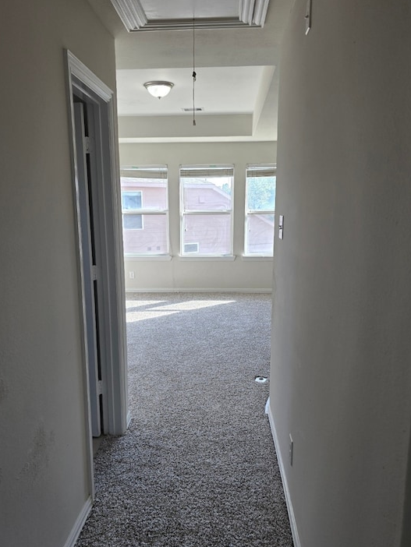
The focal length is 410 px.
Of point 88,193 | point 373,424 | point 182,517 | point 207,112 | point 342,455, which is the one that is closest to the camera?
point 373,424

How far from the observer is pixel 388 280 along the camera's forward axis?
0.82m

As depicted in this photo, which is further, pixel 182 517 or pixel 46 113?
pixel 182 517

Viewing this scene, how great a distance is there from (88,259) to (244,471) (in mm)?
1585

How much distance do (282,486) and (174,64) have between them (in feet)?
9.10

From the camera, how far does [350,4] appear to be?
1.13 metres

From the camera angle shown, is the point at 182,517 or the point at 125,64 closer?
the point at 182,517

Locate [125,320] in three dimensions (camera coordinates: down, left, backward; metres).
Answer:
(0.33, 0.56, -2.78)

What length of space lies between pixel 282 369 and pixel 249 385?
4.03ft

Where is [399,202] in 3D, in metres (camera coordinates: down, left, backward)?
(-0.13, -0.37, -0.78)

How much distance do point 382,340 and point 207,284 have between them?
6.36 m

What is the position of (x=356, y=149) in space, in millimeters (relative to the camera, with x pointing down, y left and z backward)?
(-319, -389, -1072)

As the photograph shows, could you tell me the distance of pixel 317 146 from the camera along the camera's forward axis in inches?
61.3

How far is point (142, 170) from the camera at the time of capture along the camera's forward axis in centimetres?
689

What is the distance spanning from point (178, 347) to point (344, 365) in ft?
11.3

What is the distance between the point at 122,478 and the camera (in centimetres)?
227

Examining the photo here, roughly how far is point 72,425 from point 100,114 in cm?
175

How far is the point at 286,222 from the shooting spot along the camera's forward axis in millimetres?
2364

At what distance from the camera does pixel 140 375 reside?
370 centimetres

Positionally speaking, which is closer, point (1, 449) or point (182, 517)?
point (1, 449)

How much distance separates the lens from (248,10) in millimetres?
2178

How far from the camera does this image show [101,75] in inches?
89.4

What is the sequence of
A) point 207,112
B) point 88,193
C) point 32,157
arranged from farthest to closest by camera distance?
1. point 207,112
2. point 88,193
3. point 32,157
